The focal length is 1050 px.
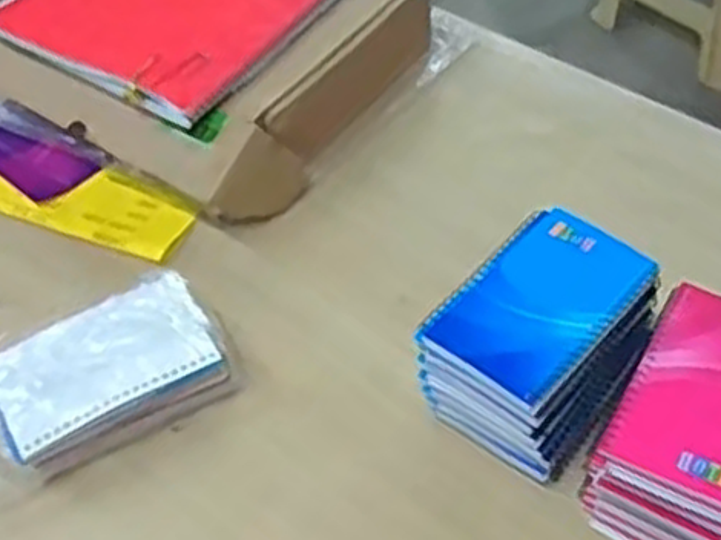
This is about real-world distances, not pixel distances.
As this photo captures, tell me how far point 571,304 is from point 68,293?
0.37 meters

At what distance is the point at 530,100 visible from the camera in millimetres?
855

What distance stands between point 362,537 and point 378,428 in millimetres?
72

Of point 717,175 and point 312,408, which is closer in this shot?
point 312,408

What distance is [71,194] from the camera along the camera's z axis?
0.85 meters

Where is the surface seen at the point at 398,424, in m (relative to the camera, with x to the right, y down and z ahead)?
(0.024, 0.099, 0.675)

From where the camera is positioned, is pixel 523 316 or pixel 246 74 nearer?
pixel 523 316

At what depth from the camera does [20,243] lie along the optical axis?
2.708 ft

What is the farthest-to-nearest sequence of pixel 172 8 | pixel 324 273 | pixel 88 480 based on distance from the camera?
pixel 172 8 → pixel 324 273 → pixel 88 480

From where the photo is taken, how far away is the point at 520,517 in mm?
600

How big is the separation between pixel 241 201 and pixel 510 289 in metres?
0.25

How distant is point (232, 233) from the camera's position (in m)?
0.81

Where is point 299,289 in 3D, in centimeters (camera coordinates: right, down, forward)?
(-4.3, 1.4, 76.8)

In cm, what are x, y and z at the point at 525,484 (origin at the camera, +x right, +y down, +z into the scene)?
(9.6, 12.5, 61.1)

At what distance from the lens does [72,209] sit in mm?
852

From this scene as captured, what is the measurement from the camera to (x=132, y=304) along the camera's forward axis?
0.71m

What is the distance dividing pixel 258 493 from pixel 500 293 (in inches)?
7.77

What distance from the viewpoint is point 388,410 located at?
682 mm

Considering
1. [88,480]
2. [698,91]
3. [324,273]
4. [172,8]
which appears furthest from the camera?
[698,91]

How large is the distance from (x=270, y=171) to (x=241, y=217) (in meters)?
0.04

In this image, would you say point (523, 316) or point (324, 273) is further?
point (324, 273)

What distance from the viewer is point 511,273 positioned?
64.7cm

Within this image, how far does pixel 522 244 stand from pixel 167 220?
12.39 inches
